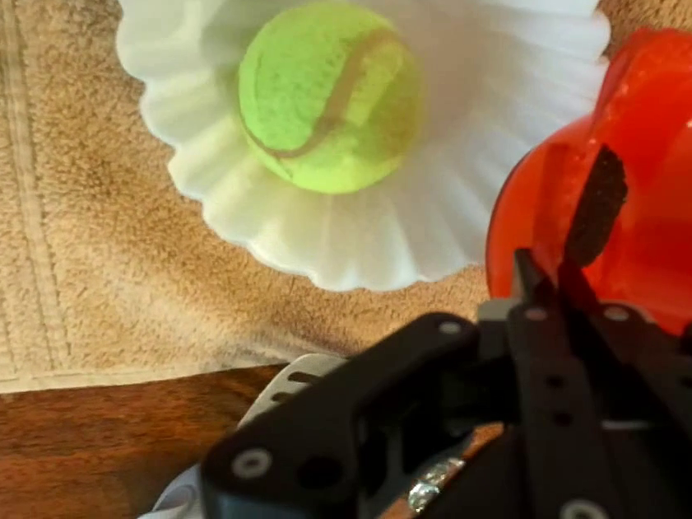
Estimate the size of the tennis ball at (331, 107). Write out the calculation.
Real size ~ 6.3 cm
Edges: (321, 1), (340, 192)
Size in pixels = sqrt((340 - 321)**2 + (192 - 1)**2) = 192 px
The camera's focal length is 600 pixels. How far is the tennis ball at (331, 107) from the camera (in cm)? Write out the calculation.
Distance = focal length * real size / size in pixels = 600 * 6.3 / 192 = 19.7 cm
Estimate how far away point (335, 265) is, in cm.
22.6
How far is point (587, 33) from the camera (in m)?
0.204
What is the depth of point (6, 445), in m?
0.260
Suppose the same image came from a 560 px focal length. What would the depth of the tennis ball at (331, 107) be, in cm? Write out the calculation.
Distance = focal length * real size / size in pixels = 560 * 6.3 / 192 = 18.4 cm
